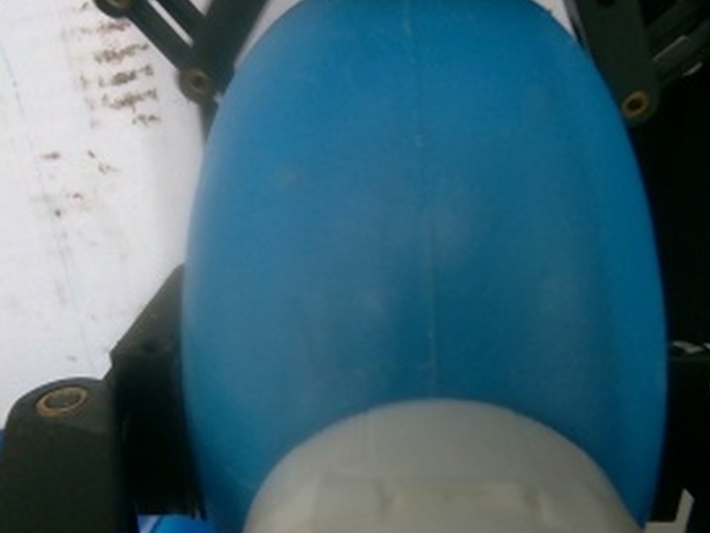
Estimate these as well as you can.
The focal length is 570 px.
Please compare the spot at pixel (550, 178) and the spot at pixel (3, 339) and say which is nearer to the camera.
The spot at pixel (550, 178)
How big is the depth gap between the spot at pixel (222, 11) and the spot at pixel (518, 456), in millimetres?
58mm
From where this photo was taken, how far away is the spot at pixel (217, 365), in millimetres?
70mm
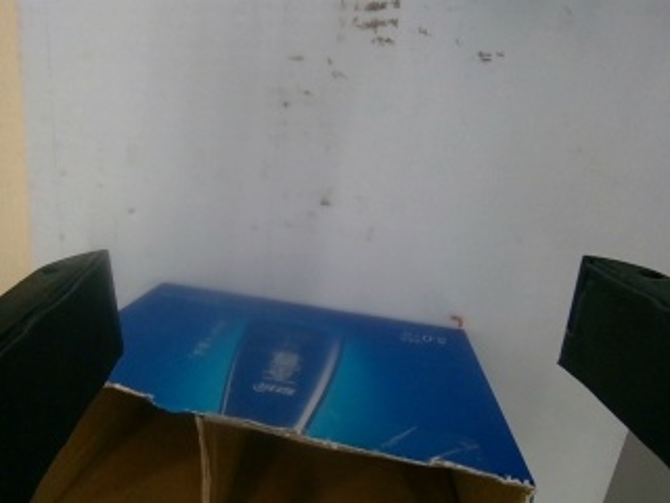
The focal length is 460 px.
Please compare the spot at pixel (641, 411) and the spot at pixel (99, 422) and say which is nearer to the camera.
The spot at pixel (641, 411)
From where this photo was taken, how far away is the spot at pixel (371, 336), in millimetres?
324mm
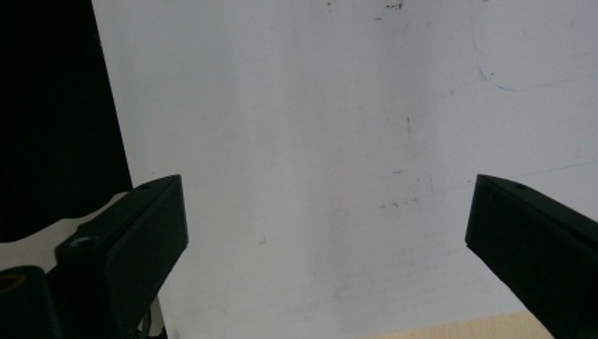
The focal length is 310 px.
From where this photo was taken, how far away is the spot at pixel (193, 212), in millimetres?
259mm
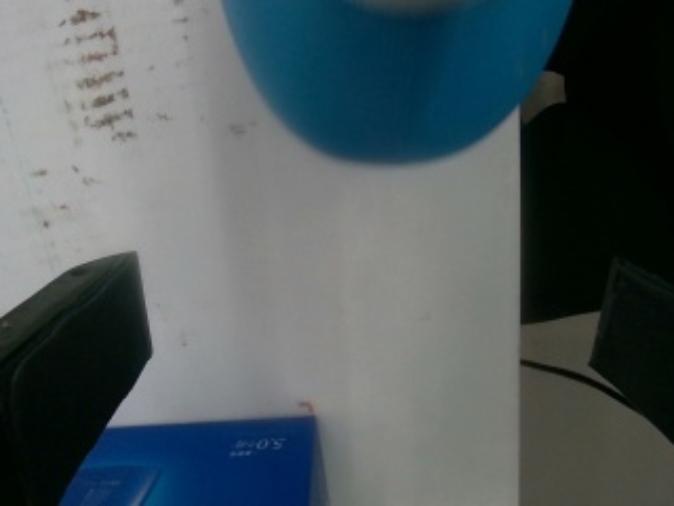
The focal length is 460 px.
From where this photo was taken, how far away is the spot at pixel (611, 351), in millimetres?
87mm
